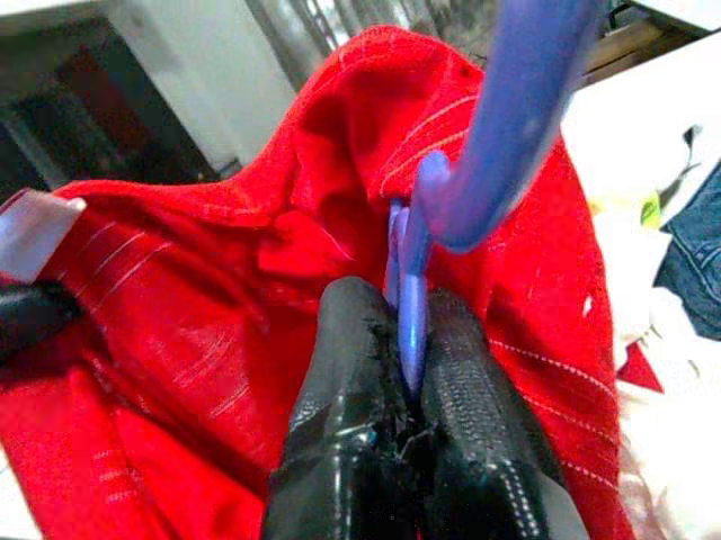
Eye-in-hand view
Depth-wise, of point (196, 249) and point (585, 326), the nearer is point (585, 326).
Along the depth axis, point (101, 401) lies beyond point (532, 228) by 45 millimetres.
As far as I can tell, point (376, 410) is 58 millimetres from the camera.
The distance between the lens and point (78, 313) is 149 millimetres.
